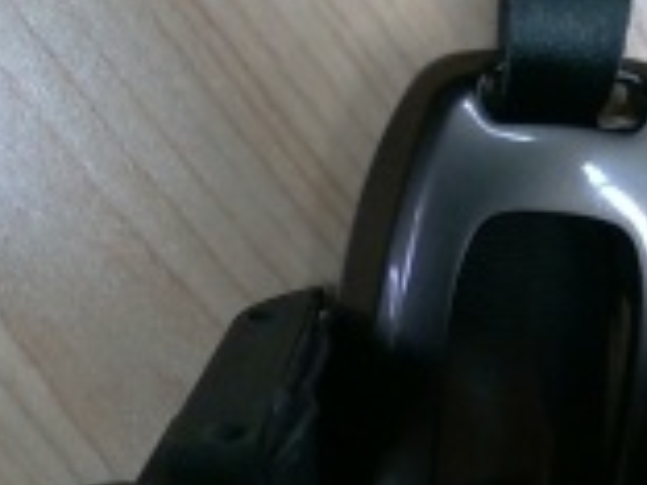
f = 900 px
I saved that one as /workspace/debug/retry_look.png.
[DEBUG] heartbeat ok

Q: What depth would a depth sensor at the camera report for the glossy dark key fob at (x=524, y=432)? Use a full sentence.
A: The camera is separated from the glossy dark key fob at (x=524, y=432) by 0.080m.
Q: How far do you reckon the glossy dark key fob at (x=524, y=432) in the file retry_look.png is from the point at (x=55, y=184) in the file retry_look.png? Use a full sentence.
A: Measured in 3D, the distance from the glossy dark key fob at (x=524, y=432) in the file retry_look.png to the point at (x=55, y=184) in the file retry_look.png is 0.061m.
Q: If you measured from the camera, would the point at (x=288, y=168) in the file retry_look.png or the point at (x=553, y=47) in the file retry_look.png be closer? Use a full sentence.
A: Of the point at (x=288, y=168) in the file retry_look.png and the point at (x=553, y=47) in the file retry_look.png, nearest the camera position is the point at (x=553, y=47) in the file retry_look.png.
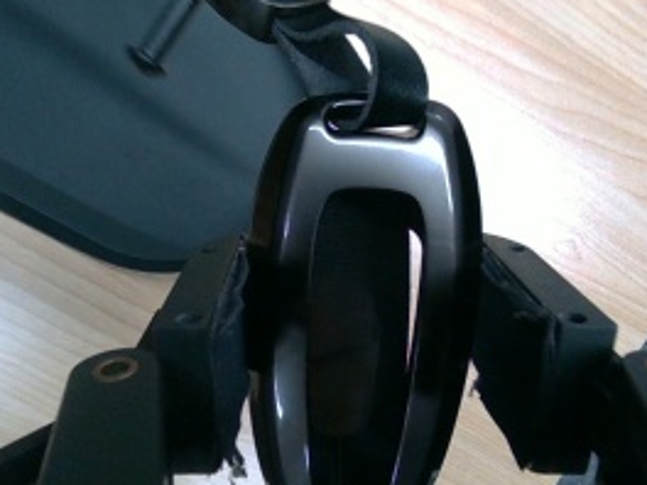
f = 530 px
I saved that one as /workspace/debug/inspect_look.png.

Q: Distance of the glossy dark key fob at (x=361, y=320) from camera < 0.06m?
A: no
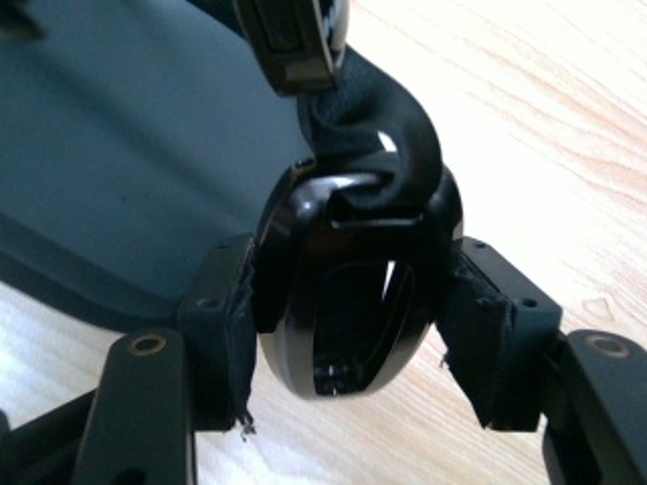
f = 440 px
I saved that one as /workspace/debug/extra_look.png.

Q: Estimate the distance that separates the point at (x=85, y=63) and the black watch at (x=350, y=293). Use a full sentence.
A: The straight-line distance between the point at (x=85, y=63) and the black watch at (x=350, y=293) is 0.181m.
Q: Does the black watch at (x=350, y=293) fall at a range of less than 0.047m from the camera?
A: no
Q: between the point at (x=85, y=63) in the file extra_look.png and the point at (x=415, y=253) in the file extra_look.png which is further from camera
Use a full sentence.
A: Between the point at (x=85, y=63) in the file extra_look.png and the point at (x=415, y=253) in the file extra_look.png, the object deeper in the scene is the point at (x=85, y=63) in the file extra_look.png.
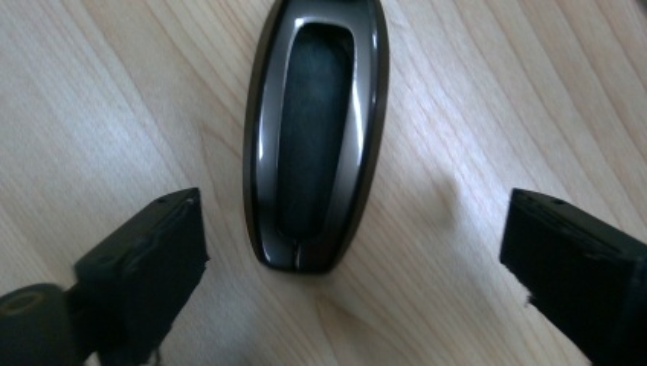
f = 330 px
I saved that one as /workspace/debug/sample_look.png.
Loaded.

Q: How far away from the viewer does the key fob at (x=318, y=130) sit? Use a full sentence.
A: The estimated depth of the key fob at (x=318, y=130) from the camera is 0.095m.
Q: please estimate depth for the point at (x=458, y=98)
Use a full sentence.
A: The camera sees the point at (x=458, y=98) at a depth of 0.112m.
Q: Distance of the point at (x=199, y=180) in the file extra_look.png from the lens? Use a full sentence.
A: The distance between the camera and the point at (x=199, y=180) in the file extra_look.png comes out to 0.210m.
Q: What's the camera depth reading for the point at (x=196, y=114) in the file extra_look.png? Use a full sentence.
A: The range from the camera to the point at (x=196, y=114) in the file extra_look.png is 0.208m.
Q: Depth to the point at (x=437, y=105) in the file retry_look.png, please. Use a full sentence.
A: The image puts the point at (x=437, y=105) in the file retry_look.png at a depth of 0.076m.
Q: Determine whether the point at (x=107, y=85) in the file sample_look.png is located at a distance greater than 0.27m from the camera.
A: no
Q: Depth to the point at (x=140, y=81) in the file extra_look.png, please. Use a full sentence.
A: The estimated depth of the point at (x=140, y=81) in the file extra_look.png from the camera is 0.203m.
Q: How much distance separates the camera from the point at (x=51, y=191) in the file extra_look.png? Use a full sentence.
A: The point at (x=51, y=191) in the file extra_look.png sits 0.199m from the camera.
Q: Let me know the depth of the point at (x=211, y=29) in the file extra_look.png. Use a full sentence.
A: The point at (x=211, y=29) in the file extra_look.png appears at a camera distance of 0.207m.
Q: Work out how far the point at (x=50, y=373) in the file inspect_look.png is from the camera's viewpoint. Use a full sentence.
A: The estimated depth of the point at (x=50, y=373) in the file inspect_look.png from the camera is 0.286m.
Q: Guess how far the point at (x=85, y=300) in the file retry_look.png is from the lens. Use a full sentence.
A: From the lens, the point at (x=85, y=300) in the file retry_look.png is about 0.110m away.
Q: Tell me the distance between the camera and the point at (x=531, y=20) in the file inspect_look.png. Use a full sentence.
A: The camera is separated from the point at (x=531, y=20) in the file inspect_look.png by 0.307m.
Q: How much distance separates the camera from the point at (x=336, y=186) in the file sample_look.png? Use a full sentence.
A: The range from the camera to the point at (x=336, y=186) in the file sample_look.png is 0.098m.
